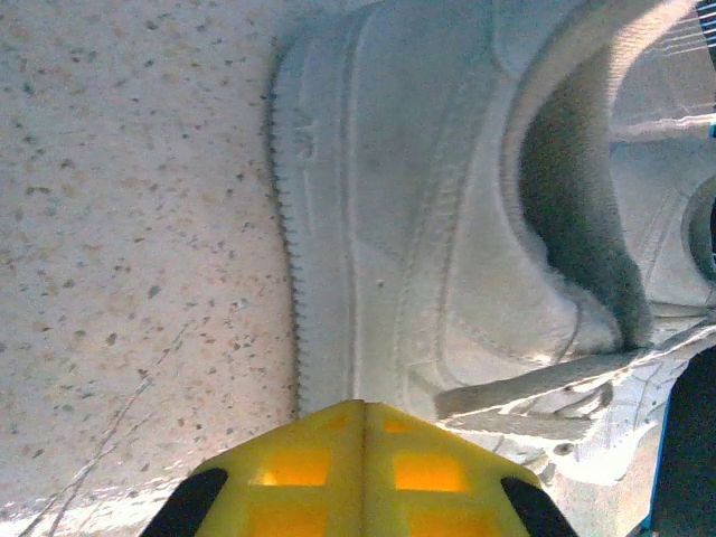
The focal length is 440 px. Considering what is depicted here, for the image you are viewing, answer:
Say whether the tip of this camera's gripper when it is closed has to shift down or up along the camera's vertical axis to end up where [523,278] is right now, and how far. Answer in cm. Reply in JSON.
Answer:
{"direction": "up", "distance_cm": 3.2}

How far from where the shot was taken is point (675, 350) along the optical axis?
29.1 cm

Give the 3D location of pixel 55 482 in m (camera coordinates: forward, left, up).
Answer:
(0.126, 0.089, -0.063)

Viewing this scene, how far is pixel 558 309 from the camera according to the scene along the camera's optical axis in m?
0.11

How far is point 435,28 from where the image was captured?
0.11 m

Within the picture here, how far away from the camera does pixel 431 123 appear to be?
10.8cm

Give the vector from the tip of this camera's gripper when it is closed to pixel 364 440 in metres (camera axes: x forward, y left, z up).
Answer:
(-0.020, 0.000, 0.005)

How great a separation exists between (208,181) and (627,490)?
26.26 inches

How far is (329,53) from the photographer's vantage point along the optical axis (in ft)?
0.44

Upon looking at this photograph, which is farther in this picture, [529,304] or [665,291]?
[665,291]

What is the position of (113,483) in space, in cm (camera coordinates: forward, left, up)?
(13.7, 7.8, -6.9)

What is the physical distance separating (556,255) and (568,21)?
3.06 inches

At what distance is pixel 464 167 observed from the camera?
0.10m

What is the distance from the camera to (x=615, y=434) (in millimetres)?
321

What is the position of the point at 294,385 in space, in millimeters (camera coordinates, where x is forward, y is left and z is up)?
(183, 26, -49)

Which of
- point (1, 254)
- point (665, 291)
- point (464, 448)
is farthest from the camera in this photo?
point (665, 291)

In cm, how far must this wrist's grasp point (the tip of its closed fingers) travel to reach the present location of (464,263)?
4.9

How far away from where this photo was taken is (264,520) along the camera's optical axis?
60 millimetres

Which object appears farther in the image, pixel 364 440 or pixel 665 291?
pixel 665 291

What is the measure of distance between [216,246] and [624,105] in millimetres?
434

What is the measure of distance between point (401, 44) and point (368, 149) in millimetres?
28

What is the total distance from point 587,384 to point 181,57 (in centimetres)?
16.2

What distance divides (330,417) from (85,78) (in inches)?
4.55

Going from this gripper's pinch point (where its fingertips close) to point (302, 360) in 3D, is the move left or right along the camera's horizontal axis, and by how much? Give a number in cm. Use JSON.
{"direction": "left", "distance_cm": 2.3}

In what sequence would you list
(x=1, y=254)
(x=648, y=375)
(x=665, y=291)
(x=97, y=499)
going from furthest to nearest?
(x=648, y=375)
(x=665, y=291)
(x=97, y=499)
(x=1, y=254)

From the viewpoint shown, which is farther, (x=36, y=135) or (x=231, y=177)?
(x=231, y=177)

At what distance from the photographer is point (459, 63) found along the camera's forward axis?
0.10 m
